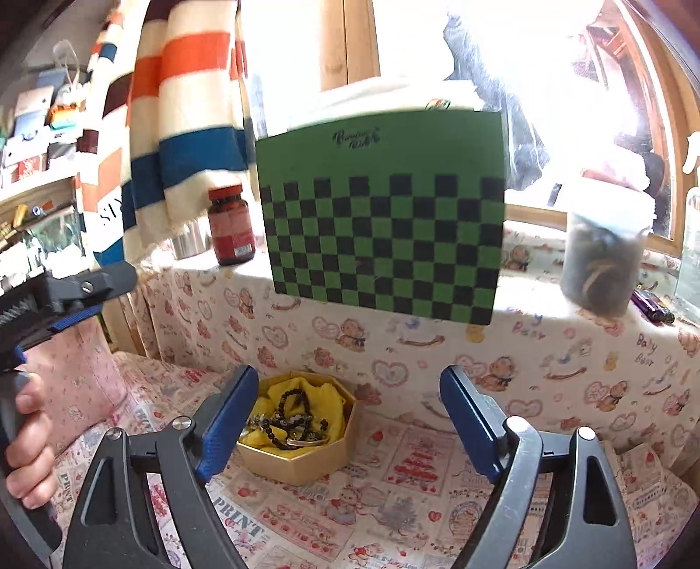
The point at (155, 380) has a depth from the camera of 33cm.
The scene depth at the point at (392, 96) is 15cm.
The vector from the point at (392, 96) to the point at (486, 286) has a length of 15cm.
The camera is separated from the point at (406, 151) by 13cm.
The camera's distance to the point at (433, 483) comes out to 18cm.
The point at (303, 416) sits 25cm from the camera.
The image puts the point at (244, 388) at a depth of 10cm.
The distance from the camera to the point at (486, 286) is 15cm.
